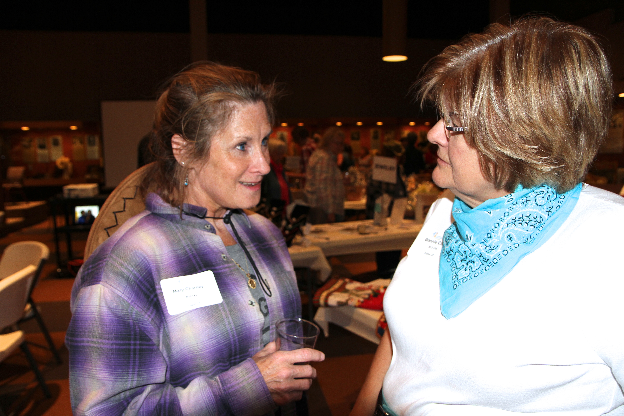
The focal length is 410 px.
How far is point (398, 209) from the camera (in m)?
4.812
